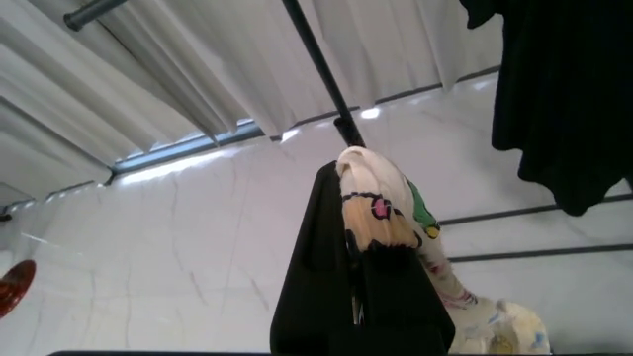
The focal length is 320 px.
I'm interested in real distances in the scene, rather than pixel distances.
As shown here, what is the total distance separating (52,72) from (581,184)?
2200mm

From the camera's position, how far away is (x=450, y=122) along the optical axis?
1.441 metres

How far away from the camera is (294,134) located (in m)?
1.813

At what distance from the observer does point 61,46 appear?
4.850 ft

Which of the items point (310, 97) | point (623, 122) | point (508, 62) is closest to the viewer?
point (623, 122)

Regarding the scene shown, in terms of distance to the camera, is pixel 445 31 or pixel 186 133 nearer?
pixel 445 31

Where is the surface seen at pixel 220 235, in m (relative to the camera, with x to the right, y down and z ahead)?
(-0.487, 0.288, 1.655)

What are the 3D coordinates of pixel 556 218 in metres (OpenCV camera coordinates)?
(0.811, 0.126, 1.064)

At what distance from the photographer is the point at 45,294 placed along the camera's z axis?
1989 millimetres

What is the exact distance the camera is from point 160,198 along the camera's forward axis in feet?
6.624

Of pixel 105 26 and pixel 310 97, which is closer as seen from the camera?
pixel 105 26

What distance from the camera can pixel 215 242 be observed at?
1647 millimetres

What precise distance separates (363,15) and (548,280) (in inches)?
46.12

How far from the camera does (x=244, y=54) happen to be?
148.0 centimetres

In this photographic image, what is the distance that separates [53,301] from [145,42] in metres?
1.658

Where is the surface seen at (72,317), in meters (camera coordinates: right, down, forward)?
(-1.353, 0.771, 1.775)

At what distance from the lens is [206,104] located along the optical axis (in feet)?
5.655

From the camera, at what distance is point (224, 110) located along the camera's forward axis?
1772 mm

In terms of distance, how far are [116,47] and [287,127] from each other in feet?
2.893

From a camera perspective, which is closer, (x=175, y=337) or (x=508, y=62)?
(x=508, y=62)

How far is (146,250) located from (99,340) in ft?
1.577

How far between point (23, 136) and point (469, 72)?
2.643 m

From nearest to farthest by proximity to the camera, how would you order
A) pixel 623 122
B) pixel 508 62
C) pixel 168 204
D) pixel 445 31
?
pixel 623 122
pixel 508 62
pixel 445 31
pixel 168 204
